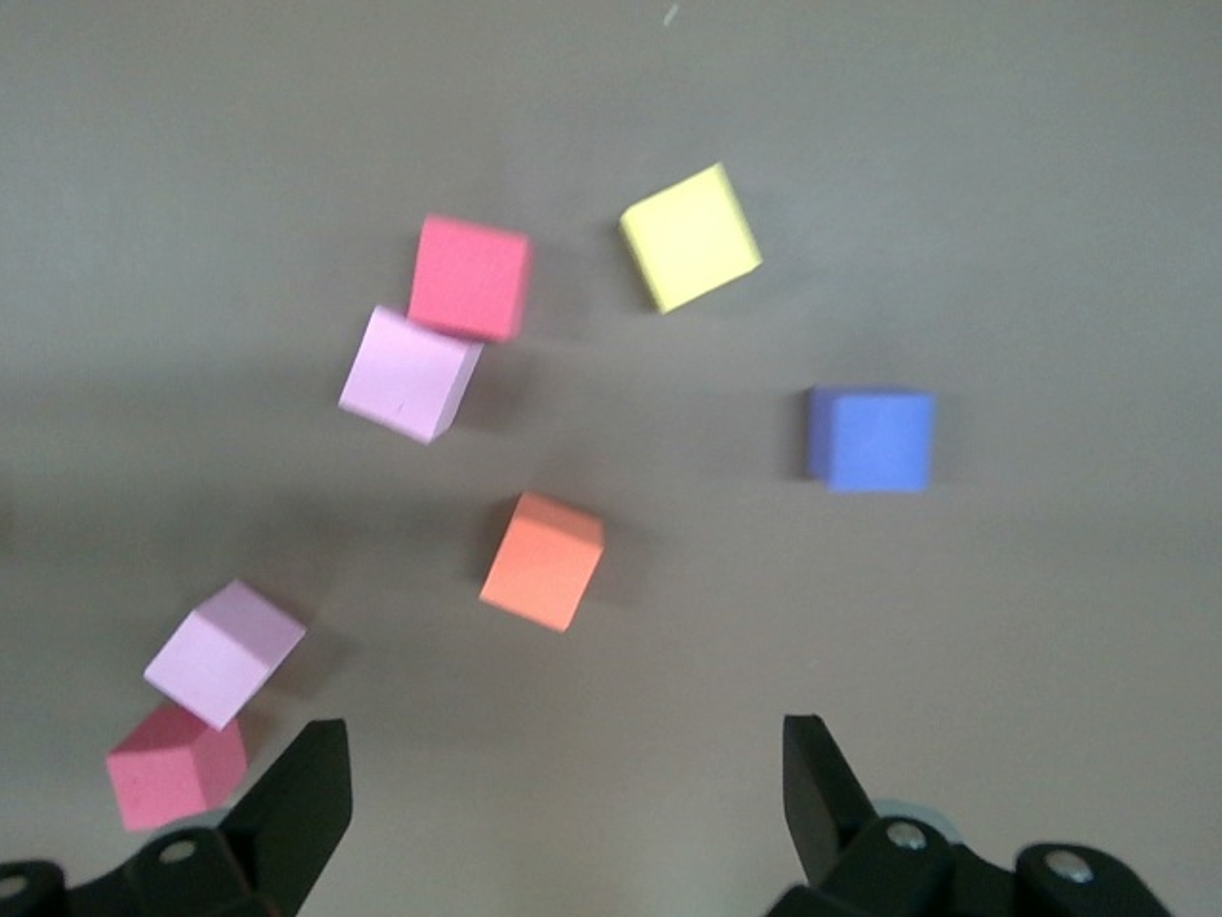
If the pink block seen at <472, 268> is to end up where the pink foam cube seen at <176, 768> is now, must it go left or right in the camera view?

left

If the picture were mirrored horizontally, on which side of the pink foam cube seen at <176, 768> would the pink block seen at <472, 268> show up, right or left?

left

